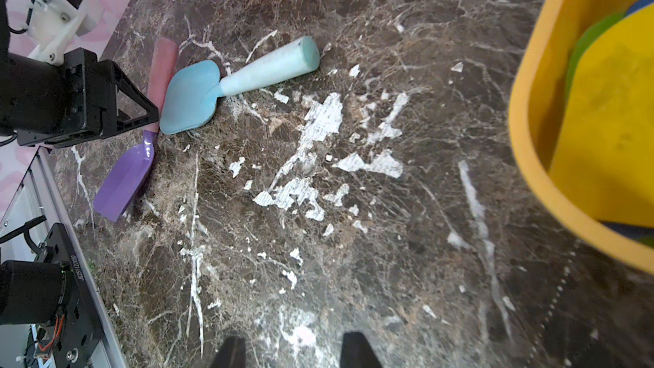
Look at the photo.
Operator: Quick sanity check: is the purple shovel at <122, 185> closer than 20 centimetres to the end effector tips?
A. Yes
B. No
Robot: B
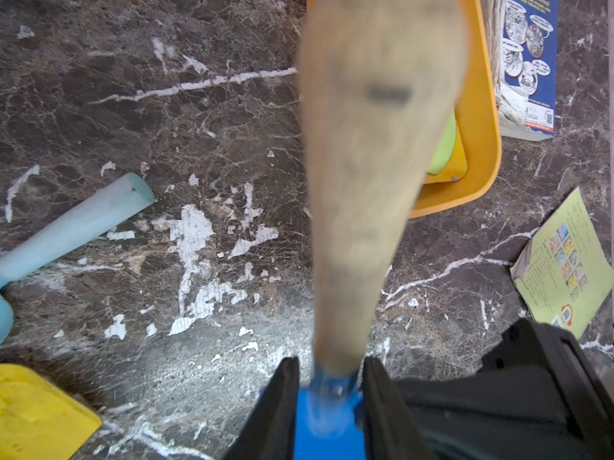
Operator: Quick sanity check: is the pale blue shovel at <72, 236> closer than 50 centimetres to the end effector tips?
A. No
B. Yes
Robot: B
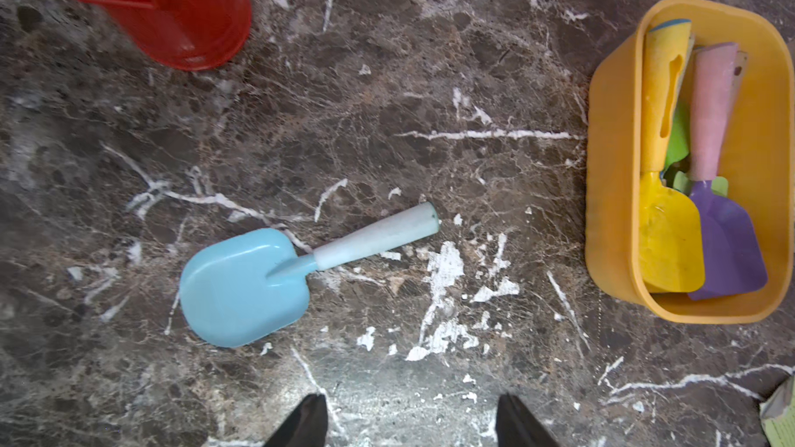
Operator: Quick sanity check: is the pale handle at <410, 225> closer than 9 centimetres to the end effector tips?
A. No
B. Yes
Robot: A
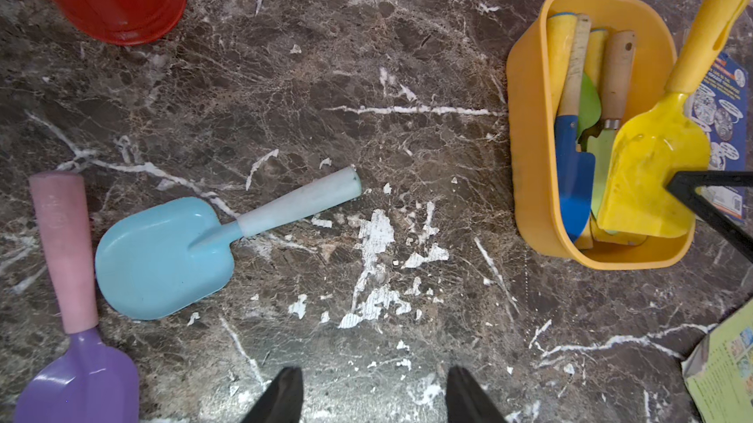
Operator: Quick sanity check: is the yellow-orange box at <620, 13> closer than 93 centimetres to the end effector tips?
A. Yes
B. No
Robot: A
